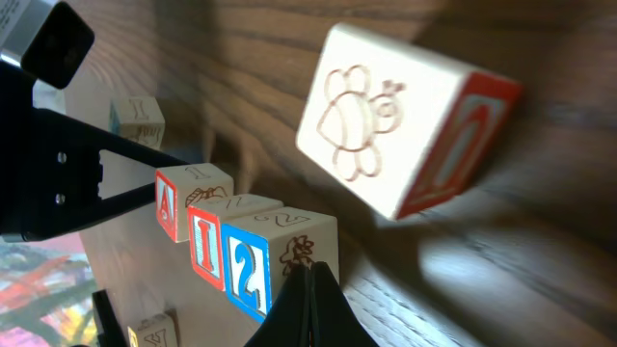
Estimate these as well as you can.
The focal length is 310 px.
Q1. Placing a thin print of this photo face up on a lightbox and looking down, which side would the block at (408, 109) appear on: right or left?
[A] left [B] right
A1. B

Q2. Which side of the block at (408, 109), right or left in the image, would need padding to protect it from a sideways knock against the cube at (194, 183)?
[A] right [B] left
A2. B

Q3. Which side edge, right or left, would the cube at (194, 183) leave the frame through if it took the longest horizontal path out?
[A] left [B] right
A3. B

